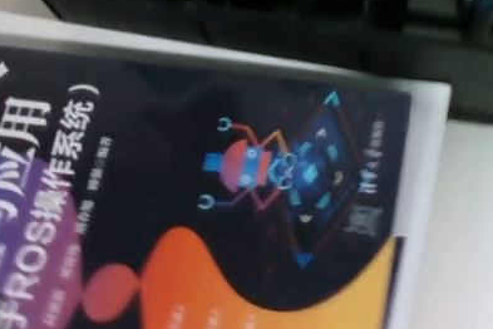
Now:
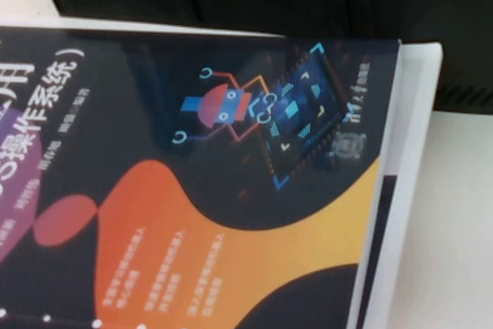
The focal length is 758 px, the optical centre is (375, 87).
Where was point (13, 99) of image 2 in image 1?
[36, 147]
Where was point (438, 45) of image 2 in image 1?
[447, 87]
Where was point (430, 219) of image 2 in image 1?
[432, 237]
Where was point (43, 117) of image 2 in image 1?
[70, 170]
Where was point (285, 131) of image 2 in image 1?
[305, 200]
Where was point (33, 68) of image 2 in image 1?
[49, 107]
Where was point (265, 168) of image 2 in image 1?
[288, 242]
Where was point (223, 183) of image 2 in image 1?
[251, 258]
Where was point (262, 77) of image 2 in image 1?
[280, 132]
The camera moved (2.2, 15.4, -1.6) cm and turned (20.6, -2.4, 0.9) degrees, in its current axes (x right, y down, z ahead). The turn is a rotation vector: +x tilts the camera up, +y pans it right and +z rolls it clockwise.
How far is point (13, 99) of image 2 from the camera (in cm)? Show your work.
Match in image 1: (36, 147)
Lens distortion: small
With the camera's turn undone = (36, 147) rotated by (-20.6, 2.4, -0.9) degrees = (45, 444)
Disparity in y = 444 - 99 = 345 px
Pixels from centre = 444 - 87 = 357 px
Depth = (focal length * move down - pixels from centre * move ahead) / disparity = (758 * 15.4 - 357 * (-1.6)) / 345 = (11673.2 - (-571.2)) / 345 = 12244.4 / 345 = 35.5 cm
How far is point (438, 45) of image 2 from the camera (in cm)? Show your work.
Match in image 1: (447, 87)
Lens distortion: small
With the camera's turn undone = (447, 87) rotated by (-20.6, 2.4, -0.9) degrees = (488, 371)
Disparity in y = 371 - 45 = 326 px
Pixels from centre = 371 - 87 = 284 px
Depth = (focal length * move down - pixels from centre * move ahead) / disparity = (758 * 15.4 - 284 * (-1.6)) / 326 = (11673.2 - (-454.4)) / 326 = 12127.6 / 326 = 37.2 cm
